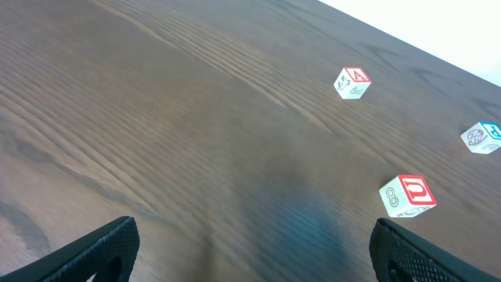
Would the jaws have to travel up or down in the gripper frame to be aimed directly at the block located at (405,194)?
down

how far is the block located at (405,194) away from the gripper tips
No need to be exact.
0.20 metres

